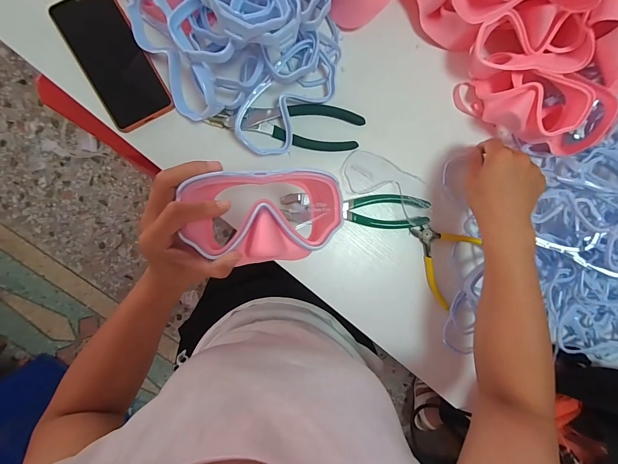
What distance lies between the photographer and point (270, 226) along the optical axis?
0.281m

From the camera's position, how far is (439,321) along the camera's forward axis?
1.497 feet

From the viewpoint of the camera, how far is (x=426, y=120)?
0.475m

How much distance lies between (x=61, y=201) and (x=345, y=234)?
45.86 inches

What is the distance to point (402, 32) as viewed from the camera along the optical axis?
43.2 centimetres

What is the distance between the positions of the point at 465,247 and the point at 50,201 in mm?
1350

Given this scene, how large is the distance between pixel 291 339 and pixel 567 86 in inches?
18.33

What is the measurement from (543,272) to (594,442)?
0.210 meters

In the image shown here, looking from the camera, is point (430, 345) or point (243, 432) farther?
point (430, 345)

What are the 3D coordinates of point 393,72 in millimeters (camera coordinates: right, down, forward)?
(123, -231, 461)

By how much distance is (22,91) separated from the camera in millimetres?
1105

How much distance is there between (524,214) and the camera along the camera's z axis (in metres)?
0.347

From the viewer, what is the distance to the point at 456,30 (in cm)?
40.9

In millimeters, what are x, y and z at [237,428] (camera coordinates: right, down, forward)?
(-53, 146, 235)

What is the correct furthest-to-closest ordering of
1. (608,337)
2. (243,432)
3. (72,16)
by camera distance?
1. (608,337)
2. (72,16)
3. (243,432)

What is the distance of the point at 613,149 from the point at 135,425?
64.2 cm

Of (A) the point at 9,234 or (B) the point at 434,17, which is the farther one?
(A) the point at 9,234

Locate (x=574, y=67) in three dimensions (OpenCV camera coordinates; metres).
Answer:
(0.332, -0.205, 0.396)

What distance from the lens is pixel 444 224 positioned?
0.444 m

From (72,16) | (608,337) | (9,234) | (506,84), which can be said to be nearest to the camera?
(72,16)

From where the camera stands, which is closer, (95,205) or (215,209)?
(215,209)

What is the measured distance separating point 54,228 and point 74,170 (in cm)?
22.6

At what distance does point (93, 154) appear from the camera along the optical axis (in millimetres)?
1125
